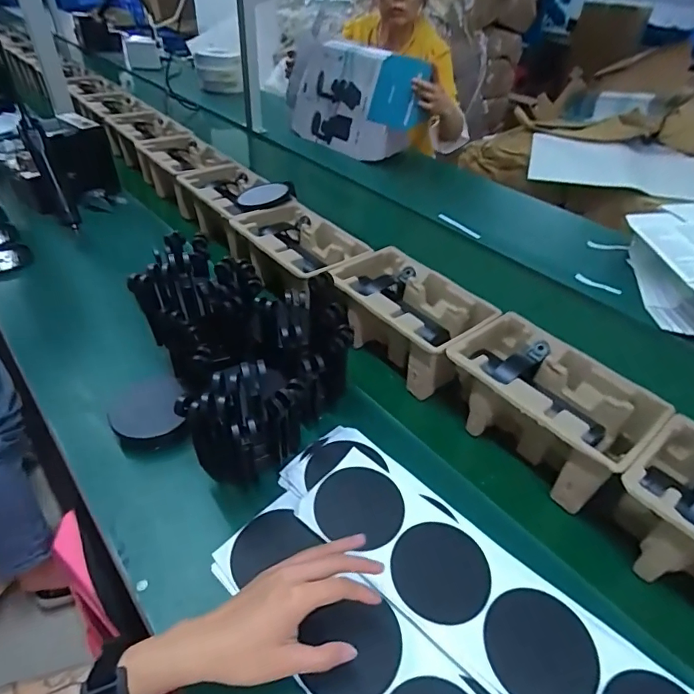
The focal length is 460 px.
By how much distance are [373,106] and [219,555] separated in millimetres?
1251

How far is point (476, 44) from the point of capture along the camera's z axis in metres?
2.346

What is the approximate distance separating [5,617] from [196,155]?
1115 mm

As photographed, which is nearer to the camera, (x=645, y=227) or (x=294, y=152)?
(x=645, y=227)

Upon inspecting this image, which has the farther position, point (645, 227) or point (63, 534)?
point (645, 227)

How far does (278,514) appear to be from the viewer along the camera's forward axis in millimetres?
494

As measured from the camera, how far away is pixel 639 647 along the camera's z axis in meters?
0.413

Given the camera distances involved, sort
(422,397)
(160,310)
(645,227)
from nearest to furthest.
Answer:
(160,310)
(422,397)
(645,227)

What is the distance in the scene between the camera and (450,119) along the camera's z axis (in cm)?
142.4

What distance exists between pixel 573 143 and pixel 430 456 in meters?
1.974

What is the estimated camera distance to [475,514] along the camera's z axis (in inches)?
20.86

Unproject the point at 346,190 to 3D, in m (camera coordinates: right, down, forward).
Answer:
(-0.003, -0.513, 1.505)

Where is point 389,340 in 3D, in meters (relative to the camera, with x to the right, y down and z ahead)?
(0.064, -0.010, 0.697)

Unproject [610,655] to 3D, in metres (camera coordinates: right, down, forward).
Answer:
(0.229, 0.267, 0.398)

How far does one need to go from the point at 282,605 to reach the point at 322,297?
321 millimetres

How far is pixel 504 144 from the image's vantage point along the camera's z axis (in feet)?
6.710

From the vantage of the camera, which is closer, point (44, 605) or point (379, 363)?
point (379, 363)

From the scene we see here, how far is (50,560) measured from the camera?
963 millimetres

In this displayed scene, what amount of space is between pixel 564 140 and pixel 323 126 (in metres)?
1.193

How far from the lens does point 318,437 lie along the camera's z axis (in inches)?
22.45

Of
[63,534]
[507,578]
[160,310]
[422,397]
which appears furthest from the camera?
[63,534]

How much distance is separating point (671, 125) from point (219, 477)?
2.459 meters

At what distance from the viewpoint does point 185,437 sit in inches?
21.22
